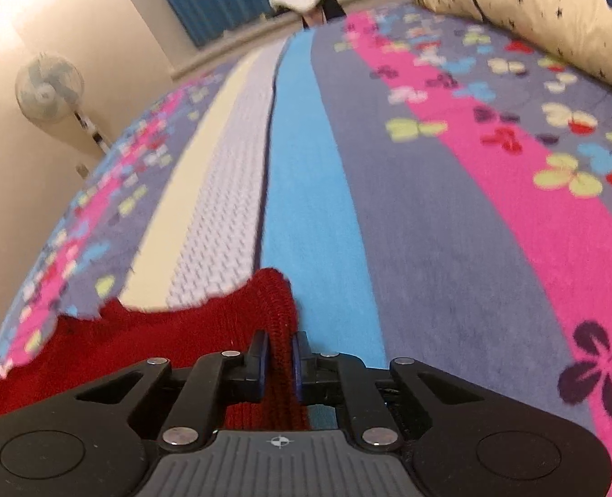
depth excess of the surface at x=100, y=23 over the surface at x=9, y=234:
21.1 cm.
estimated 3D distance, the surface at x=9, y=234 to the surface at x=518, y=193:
190.0 cm.
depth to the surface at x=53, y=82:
132.7 cm.
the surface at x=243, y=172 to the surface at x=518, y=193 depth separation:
21.6 cm.
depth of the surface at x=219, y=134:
64.4 cm.
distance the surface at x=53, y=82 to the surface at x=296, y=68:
152.5 cm.
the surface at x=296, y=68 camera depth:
80.8 cm.
